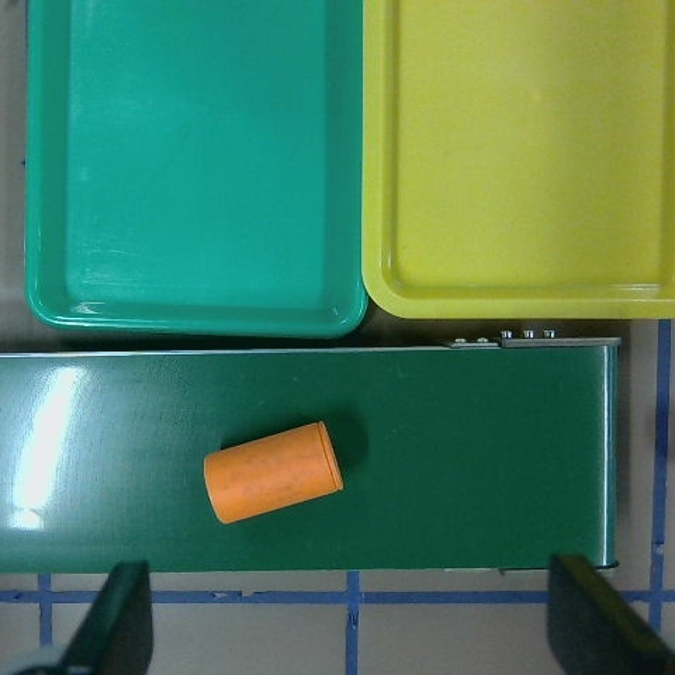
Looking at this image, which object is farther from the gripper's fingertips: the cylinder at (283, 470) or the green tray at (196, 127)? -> the green tray
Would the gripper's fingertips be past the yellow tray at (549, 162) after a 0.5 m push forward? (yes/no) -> yes
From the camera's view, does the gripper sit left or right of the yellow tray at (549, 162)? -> left
